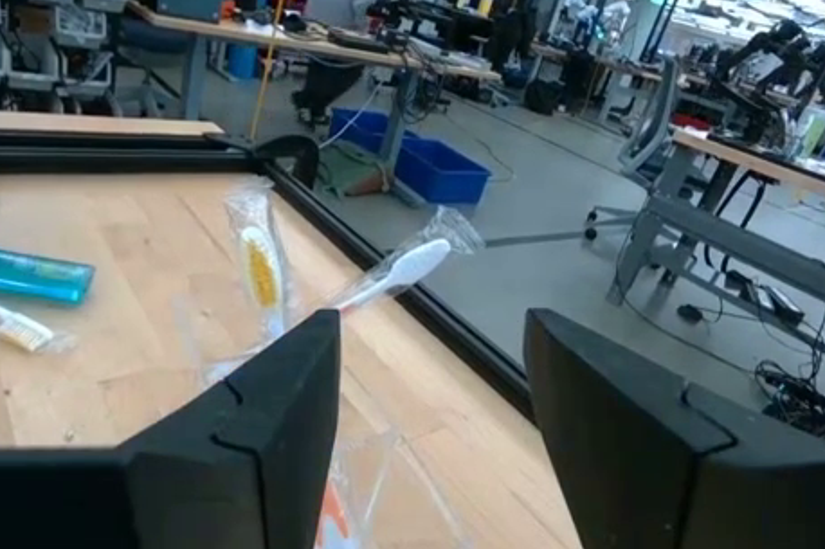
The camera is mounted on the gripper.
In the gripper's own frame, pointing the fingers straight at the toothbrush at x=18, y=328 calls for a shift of 9.4 in left and 5.1 in down.
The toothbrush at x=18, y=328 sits 13.9 in from the gripper's fingertips.
